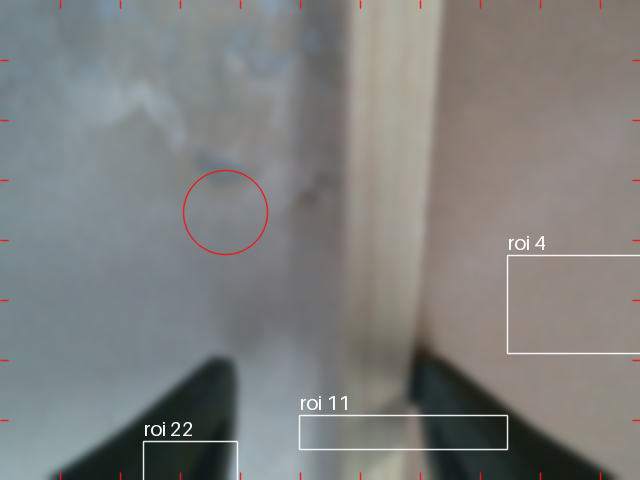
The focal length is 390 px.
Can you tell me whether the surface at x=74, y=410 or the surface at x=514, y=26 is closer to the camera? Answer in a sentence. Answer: The closer one is the surface at x=514, y=26.
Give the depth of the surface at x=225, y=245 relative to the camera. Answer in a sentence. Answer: It's roughly 93 mm from the lens.
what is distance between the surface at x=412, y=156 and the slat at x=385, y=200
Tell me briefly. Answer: Somewhere around 10 mm.
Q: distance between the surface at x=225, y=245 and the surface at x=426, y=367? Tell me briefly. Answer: Best guess: 54 mm.
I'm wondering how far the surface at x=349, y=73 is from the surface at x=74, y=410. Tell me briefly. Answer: Just about 114 mm.
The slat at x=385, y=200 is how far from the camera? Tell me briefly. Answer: About 79 mm.
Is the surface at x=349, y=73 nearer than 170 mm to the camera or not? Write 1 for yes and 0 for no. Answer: 1
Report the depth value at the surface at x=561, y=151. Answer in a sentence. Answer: I'd say 87 mm.
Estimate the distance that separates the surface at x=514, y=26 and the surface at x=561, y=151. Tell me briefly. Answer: Somewhere around 29 mm.
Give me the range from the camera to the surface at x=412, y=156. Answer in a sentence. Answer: It's roughly 77 mm from the lens.
